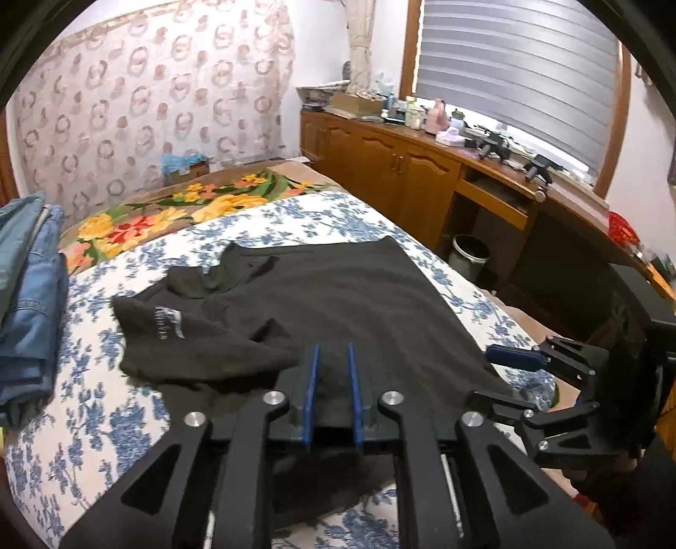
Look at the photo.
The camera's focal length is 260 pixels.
What depth does the camera see pixel x=398, y=314 at? ~0.25 m.
Which would the camera see as farther away: pixel x=494, y=115 or pixel x=282, y=253? Pixel x=494, y=115.
Quick one: depth of pixel x=287, y=102? ~1.76 m.
Between pixel x=368, y=123 and pixel x=320, y=77, which is at greater depth? Pixel x=320, y=77.
Pixel x=287, y=102 from pixel x=368, y=123, distance? ~0.85 m.
Now find how far pixel x=462, y=245 is from pixel x=494, y=115. ~0.87 m.
